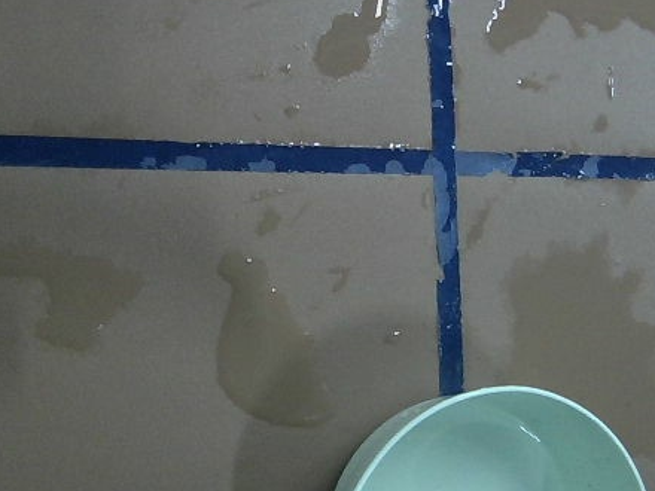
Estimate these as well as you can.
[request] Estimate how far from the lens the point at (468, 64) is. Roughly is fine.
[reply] approximately 11 inches
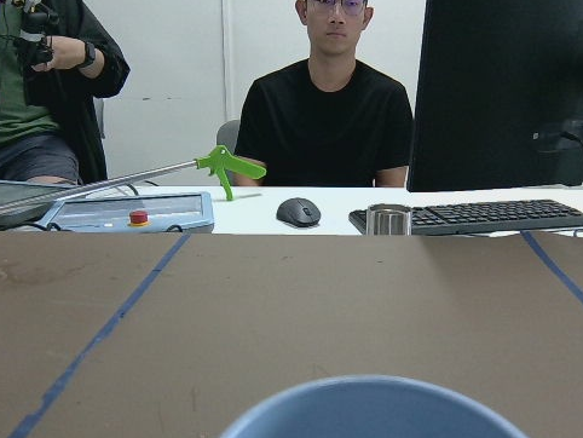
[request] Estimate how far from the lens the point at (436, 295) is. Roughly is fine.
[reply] approximately 19 inches
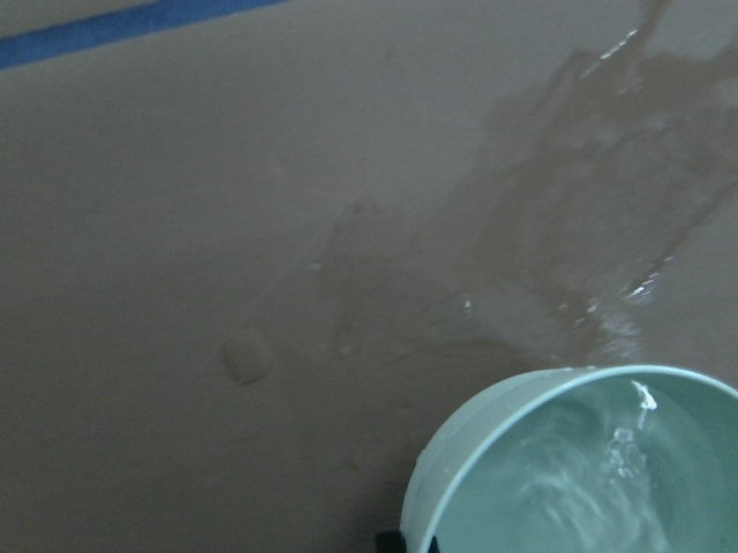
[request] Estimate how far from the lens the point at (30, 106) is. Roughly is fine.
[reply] approximately 7 inches
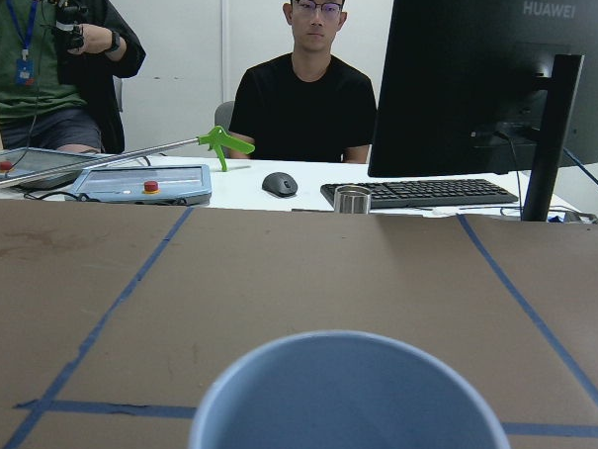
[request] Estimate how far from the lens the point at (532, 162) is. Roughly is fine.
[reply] approximately 30 inches
